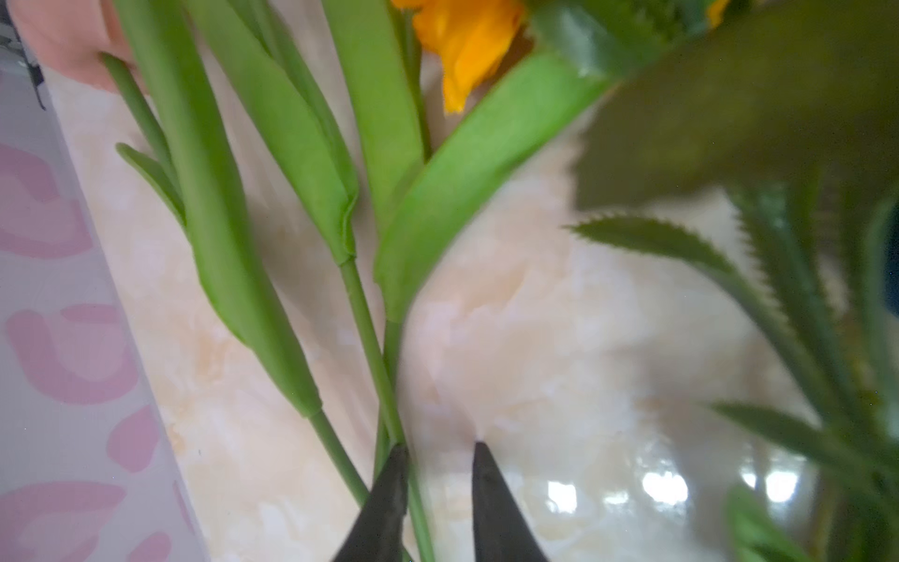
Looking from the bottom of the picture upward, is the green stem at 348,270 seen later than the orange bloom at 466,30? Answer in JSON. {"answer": "no"}
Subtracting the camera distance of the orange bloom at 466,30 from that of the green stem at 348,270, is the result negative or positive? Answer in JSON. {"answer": "positive"}
